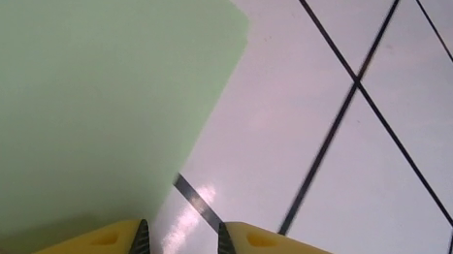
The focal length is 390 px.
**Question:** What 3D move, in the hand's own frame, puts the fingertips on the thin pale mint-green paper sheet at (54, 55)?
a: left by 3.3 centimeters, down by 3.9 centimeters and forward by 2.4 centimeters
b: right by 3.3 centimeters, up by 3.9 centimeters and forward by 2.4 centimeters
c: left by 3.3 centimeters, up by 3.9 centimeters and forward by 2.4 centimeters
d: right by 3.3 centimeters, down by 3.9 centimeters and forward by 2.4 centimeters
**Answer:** c

